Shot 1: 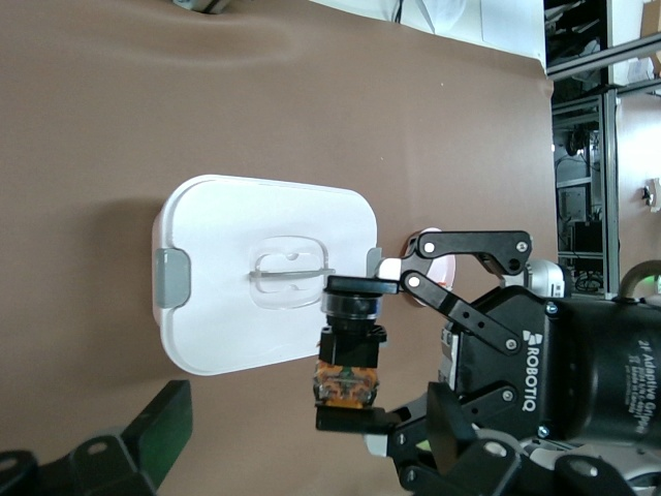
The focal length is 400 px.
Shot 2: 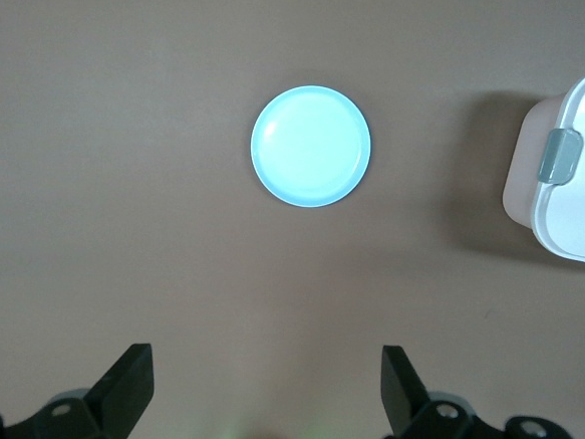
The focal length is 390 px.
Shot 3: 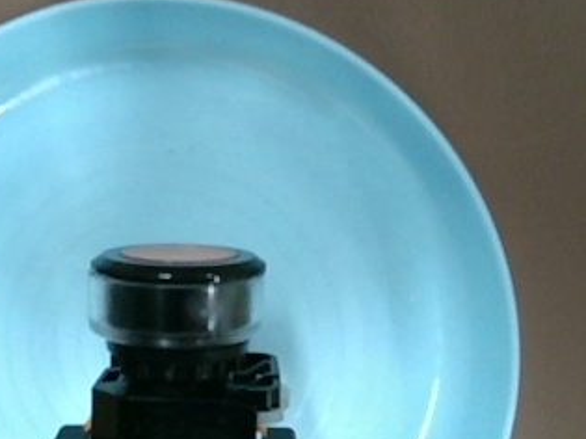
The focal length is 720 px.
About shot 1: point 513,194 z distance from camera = 120.1 centimetres
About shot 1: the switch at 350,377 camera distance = 23.9 centimetres
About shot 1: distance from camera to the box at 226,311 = 47.9 centimetres
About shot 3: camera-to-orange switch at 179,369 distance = 13.9 centimetres
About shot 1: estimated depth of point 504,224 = 117.0 centimetres
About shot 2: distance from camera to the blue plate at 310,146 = 61.5 centimetres
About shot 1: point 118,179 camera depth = 53.8 centimetres
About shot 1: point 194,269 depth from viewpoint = 45.3 centimetres
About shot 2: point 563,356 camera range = 66.9 centimetres
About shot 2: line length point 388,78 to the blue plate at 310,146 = 15.8 centimetres
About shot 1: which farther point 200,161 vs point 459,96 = point 459,96
